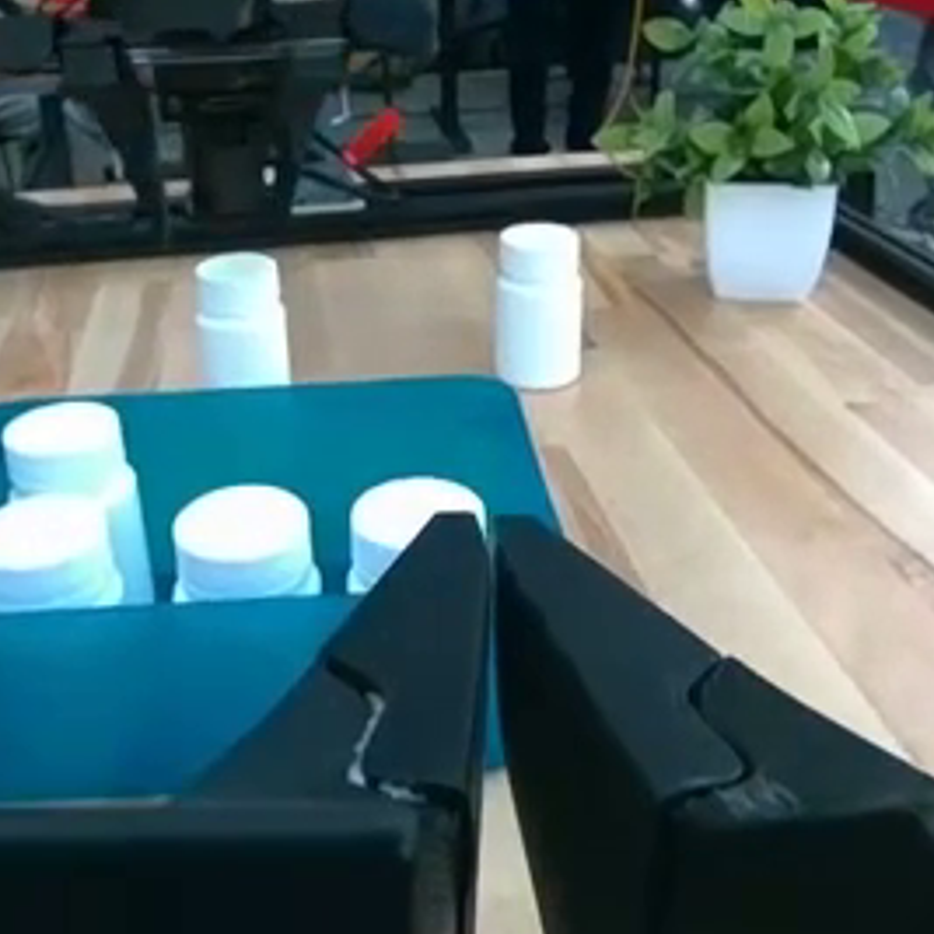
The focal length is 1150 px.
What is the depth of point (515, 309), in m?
0.523
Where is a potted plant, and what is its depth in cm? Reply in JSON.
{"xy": [792, 110], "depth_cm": 56.8}
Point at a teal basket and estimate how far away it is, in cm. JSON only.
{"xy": [68, 704], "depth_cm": 28.7}
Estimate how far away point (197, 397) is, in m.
0.386
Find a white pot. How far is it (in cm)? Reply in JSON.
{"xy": [767, 218], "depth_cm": 59.5}
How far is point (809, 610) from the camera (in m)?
0.375
